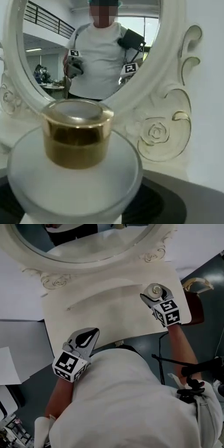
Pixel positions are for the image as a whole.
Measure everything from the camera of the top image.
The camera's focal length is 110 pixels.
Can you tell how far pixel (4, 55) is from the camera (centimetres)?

28.6 centimetres

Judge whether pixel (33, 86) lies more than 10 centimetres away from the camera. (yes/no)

yes

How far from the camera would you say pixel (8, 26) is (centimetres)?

25.5 centimetres

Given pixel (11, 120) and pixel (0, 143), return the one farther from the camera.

pixel (11, 120)

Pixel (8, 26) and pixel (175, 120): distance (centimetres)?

61.0 centimetres

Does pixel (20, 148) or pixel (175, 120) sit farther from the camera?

pixel (175, 120)

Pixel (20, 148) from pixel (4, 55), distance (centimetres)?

45.7 centimetres

